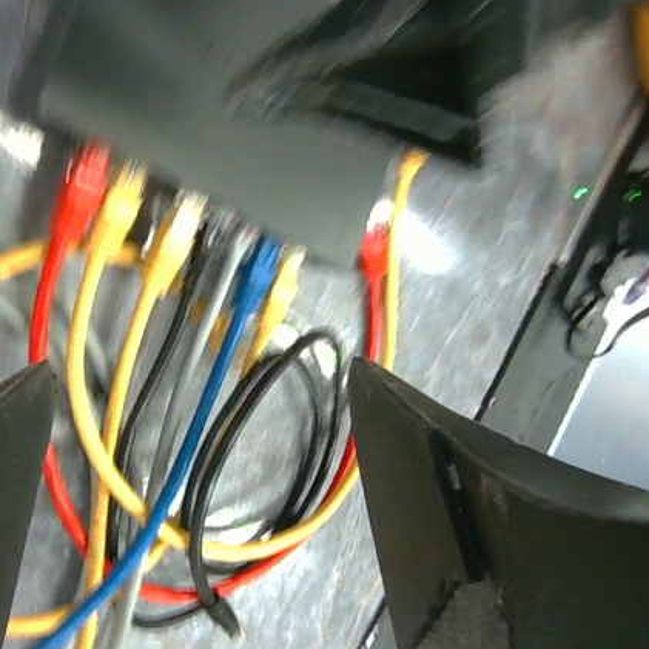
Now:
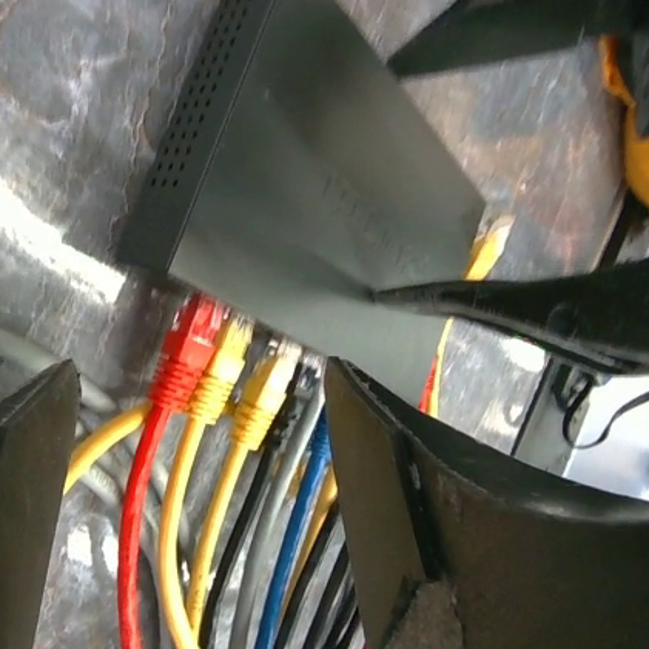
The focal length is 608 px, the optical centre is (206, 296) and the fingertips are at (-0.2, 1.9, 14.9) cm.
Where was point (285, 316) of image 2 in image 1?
[177, 157]
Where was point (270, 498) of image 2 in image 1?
[191, 342]
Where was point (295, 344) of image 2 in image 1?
[195, 196]
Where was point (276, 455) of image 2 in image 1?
[191, 303]
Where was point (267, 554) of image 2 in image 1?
[189, 391]
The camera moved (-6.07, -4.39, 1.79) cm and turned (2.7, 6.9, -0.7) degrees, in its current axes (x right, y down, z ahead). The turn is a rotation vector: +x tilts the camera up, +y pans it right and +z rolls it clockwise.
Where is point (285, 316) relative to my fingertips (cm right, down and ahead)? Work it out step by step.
In image 1: (177, 157)
Lens distortion: small
Without the rotation = (177, 157) rotated by (-2.7, -6.9, 0.7) degrees = (105, 185)
Shift in x = 105 - 285 = -180 px
Pixels from centre = 105 - 206 = -101 px
Depth = (focal length × move right - pixels from centre × move ahead) / shift = (608 × (-6.07) - (-101) × 1.79) / (-180) = (-3690.56 - (-180.79)) / (-180) = -3509.77 / (-180) = 19.5 cm
Right of the camera = (x - centre x) × depth / focal length = (285 - 206) × 19.5 / 608 = 2.5 cm
Down from the camera = (y - centre y) × depth / focal length = (316 - 296) × 19.5 / 608 = 0.6 cm
From the fingertips = (right, down, depth) - fingertips = (2.5, 0.6, 19.5) - (-0.2, 1.9, 14.9) = (2.7, -1.3, 4.6) cm
Between the fingers? no
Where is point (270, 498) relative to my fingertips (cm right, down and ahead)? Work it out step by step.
In image 1: (191, 342)
Lens distortion: small
Without the rotation = (191, 342) rotated by (-2.7, -6.9, 0.7) degrees = (116, 371)
Shift in x = 116 - 270 = -154 px
Pixels from centre = 116 - 206 = -90 px
Depth = (focal length × move right - pixels from centre × move ahead) / shift = (608 × (-6.07) - (-90) × 1.79) / (-154) = (-3690.56 - (-161.1)) / (-154) = -3529.46 / (-154) = 22.9 cm
Right of the camera = (x - centre x) × depth / focal length = (270 - 206) × 22.9 / 608 = 2.4 cm
Down from the camera = (y - centre y) × depth / focal length = (498 - 296) × 22.9 / 608 = 7.6 cm
From the fingertips = (right, down, depth) - fingertips = (2.4, 7.6, 22.9) - (-0.2, 1.9, 14.9) = (2.6, 5.7, 8.0) cm
Between the fingers? no
